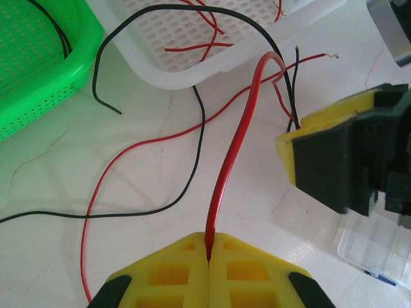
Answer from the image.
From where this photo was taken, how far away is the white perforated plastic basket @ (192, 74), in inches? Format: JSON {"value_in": 7.9}
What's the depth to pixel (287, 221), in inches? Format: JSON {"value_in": 11.9}
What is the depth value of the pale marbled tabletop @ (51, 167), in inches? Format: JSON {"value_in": 10.8}
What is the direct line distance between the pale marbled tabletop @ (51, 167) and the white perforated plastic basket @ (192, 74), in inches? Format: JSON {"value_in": 7.5}
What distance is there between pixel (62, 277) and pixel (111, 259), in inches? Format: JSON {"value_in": 2.0}
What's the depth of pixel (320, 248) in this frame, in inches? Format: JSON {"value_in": 11.9}
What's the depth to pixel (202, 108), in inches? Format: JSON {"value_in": 11.9}
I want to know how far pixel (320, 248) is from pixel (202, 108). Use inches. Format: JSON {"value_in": 8.7}
